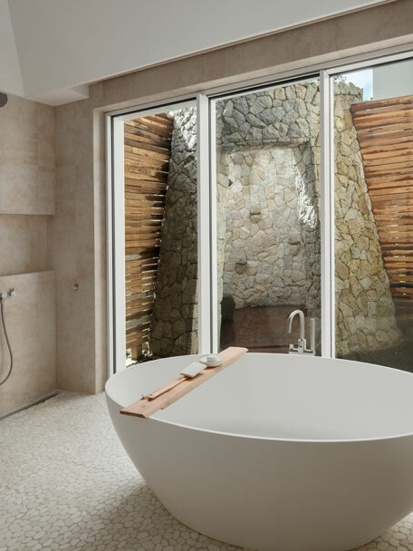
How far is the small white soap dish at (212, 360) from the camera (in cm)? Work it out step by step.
Edge pixels: (200, 362), (222, 358)
Physical span ≈ 13.5 cm
Span in the image = √((222 - 200)² + (362 - 358)²) = 22 px
Focal length ≈ 470 px
Depth = focal length · physical span / span in the image = 470 · 13.5 / 22 = 288.4 cm
